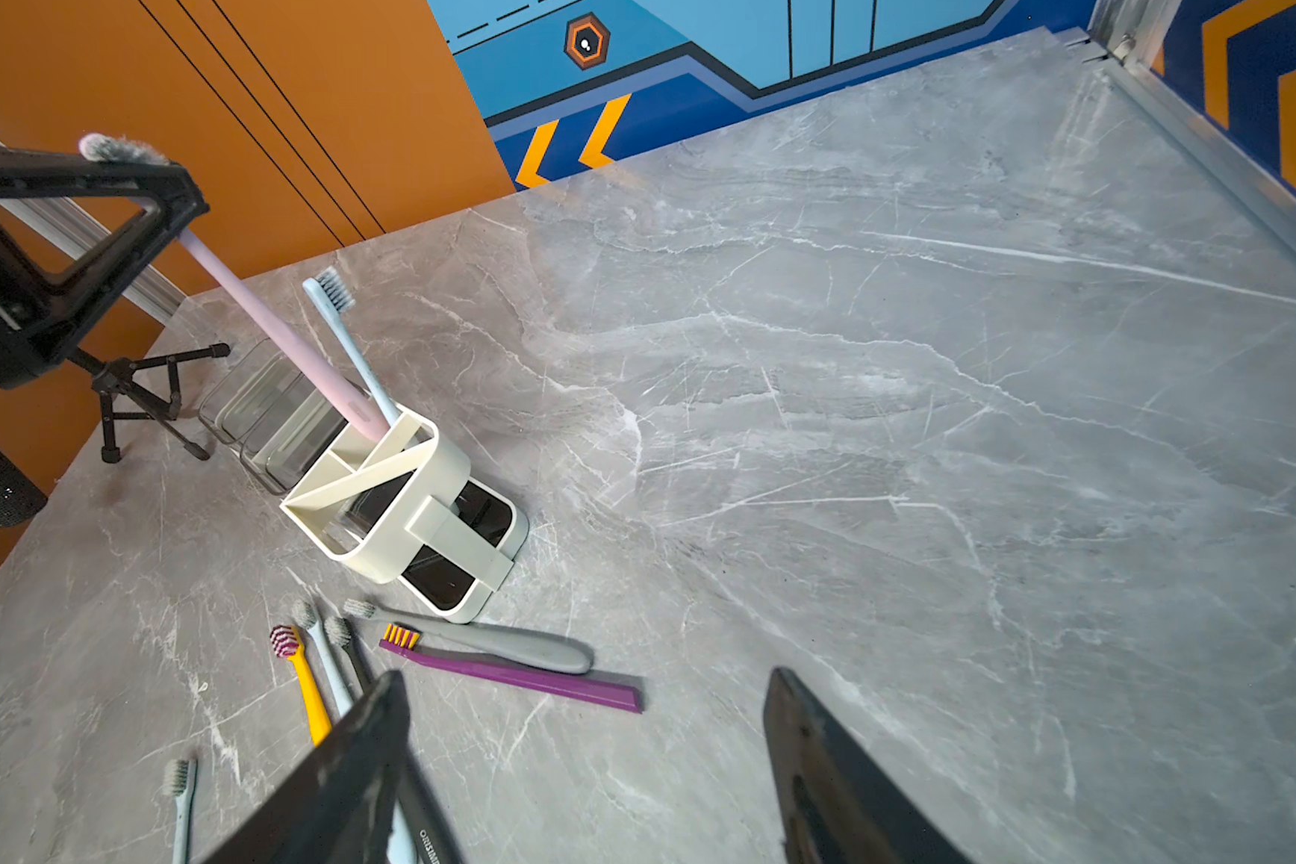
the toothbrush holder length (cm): 13.0
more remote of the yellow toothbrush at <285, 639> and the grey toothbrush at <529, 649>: yellow toothbrush
